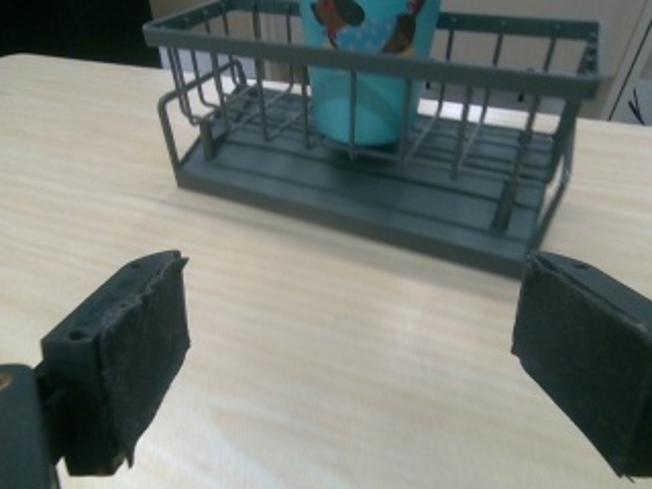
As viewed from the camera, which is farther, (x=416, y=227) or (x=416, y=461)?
(x=416, y=227)

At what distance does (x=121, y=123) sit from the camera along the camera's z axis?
1.292ft

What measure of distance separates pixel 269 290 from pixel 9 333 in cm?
13.2

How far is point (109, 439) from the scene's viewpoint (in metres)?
0.07

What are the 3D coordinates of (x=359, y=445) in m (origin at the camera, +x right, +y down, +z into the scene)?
(0.013, 0.079, 0.174)

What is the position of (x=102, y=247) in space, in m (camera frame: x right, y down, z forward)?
(-0.136, 0.002, 0.263)

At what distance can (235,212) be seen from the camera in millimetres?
290

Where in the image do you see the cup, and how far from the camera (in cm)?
(377, 106), 24.8 cm

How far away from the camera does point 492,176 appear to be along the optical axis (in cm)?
27.6

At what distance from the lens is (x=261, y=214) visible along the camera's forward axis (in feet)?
0.94

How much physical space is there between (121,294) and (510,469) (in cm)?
15.9

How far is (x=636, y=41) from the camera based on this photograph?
1280mm

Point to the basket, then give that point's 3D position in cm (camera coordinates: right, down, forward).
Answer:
[367, 204], at (2.5, -2.4, 27.1)

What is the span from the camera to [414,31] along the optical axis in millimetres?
214

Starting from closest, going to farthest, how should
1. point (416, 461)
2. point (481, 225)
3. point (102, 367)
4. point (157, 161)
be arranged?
point (102, 367) < point (416, 461) < point (481, 225) < point (157, 161)

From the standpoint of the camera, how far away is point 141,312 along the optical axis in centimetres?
7.4

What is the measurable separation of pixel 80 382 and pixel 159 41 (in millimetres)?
237

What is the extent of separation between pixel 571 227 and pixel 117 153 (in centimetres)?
33.4

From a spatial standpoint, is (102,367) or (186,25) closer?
(102,367)
